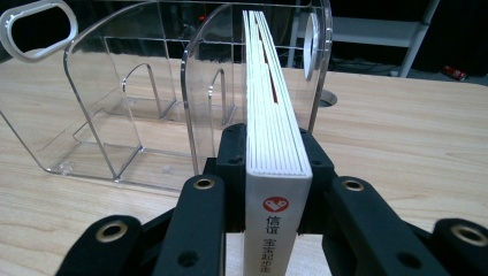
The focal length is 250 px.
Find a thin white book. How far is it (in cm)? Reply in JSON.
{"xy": [271, 104], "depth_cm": 9.8}
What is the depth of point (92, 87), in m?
0.18
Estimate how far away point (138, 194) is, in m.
0.22
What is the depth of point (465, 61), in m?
1.77
